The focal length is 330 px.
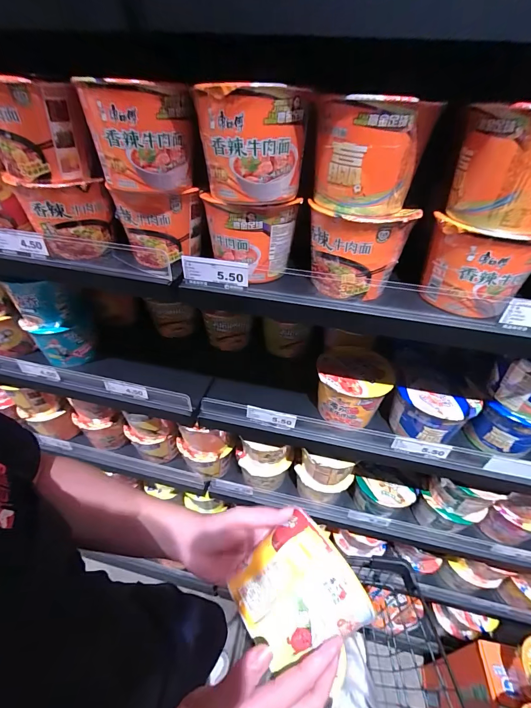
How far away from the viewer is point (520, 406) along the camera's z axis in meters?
0.49

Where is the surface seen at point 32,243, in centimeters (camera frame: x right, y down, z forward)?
(-33.7, -16.1, 47.4)

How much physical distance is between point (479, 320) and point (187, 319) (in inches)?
22.30

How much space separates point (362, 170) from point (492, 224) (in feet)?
0.48

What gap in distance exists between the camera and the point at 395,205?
375 mm

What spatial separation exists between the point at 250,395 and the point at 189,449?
0.664ft

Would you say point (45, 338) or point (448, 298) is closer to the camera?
point (448, 298)

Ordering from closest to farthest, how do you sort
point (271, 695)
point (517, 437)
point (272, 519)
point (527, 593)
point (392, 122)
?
point (271, 695) < point (392, 122) < point (272, 519) < point (517, 437) < point (527, 593)

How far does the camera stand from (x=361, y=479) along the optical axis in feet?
2.31

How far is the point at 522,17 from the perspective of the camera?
233mm

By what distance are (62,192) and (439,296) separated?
505 mm

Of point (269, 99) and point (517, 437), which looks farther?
point (517, 437)

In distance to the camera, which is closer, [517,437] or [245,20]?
[245,20]

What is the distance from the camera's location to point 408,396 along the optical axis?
0.53m

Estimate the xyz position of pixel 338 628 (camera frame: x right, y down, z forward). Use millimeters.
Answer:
(68, 256, 305)

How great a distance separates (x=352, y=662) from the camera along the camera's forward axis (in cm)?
67.9

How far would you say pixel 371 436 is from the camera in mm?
572

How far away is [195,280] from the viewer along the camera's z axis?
45.4cm

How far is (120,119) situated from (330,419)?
52.2 cm

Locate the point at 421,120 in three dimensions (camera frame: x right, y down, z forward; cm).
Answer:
(15.0, -22.5, 31.5)

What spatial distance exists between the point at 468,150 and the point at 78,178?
468 millimetres

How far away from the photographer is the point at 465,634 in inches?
35.69

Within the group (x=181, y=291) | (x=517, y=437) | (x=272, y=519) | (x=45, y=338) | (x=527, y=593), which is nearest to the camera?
(x=272, y=519)
